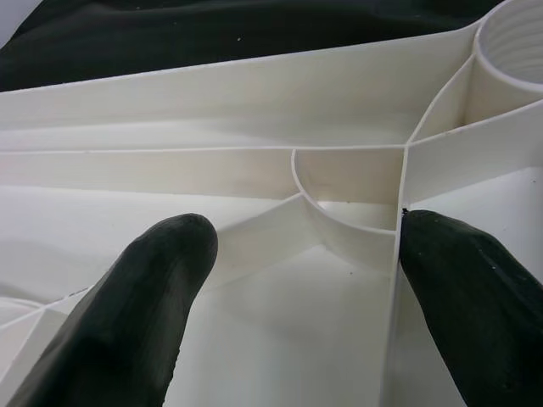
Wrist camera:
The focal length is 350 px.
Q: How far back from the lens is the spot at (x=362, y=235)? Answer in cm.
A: In this image, the depth of the spot at (x=362, y=235) is roughly 11.1 cm.
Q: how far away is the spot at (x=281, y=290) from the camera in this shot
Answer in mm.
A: The estimated depth of the spot at (x=281, y=290) from the camera is 130 mm.
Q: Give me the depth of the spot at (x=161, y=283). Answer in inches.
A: The camera is separated from the spot at (x=161, y=283) by 2.7 in.
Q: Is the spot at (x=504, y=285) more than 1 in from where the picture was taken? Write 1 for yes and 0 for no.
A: 1
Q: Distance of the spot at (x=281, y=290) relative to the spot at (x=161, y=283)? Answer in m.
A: The 3D distance between the spot at (x=161, y=283) and the spot at (x=281, y=290) comes to 0.068 m.
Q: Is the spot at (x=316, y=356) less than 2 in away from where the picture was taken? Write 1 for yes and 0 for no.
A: 0
